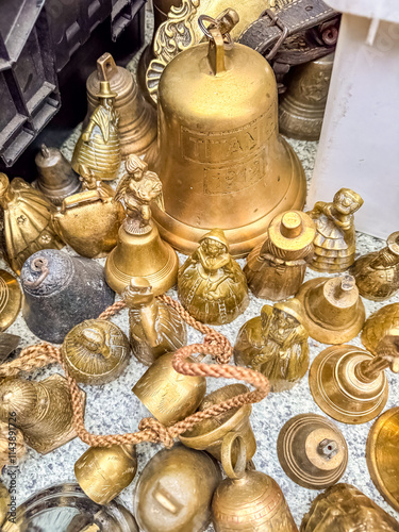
> From end to end, how long is the small brass bell at pixel [140, 234], in m? Roughly is fine. Digits only.
0.11
> narrower than 0.1 m, the round brass bell at pixel [312, 451]? (yes/no)
Yes
> Judging by the image, how wide do you think the dark tarnished bell at pixel [62, 293] is, in m? Roughly is fine. Digits only.
0.07
> The round brass bell at pixel [312, 451] is how far from the ribbed brass bell at pixel [221, 146], in m? Roughly is fine. Digits only.
0.24
> Guess the length of the ribbed brass bell at pixel [221, 146]. Report lengths in m. Roughly is fine. Digits only.
0.19
